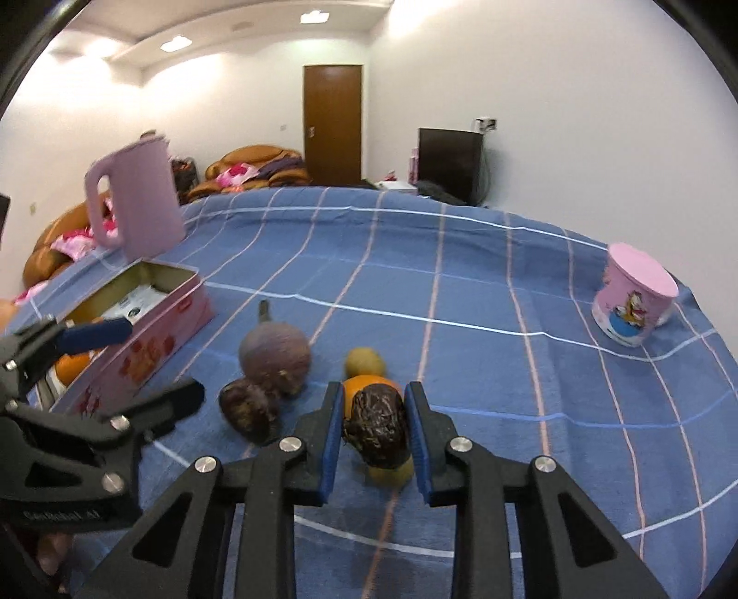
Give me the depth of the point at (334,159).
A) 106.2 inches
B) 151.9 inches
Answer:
B
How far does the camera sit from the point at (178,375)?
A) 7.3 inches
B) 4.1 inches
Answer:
A
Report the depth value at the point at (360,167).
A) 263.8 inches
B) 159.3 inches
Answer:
B
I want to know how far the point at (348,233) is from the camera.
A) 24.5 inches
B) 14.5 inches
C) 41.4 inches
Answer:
B
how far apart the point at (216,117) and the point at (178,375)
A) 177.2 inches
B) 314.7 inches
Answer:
A
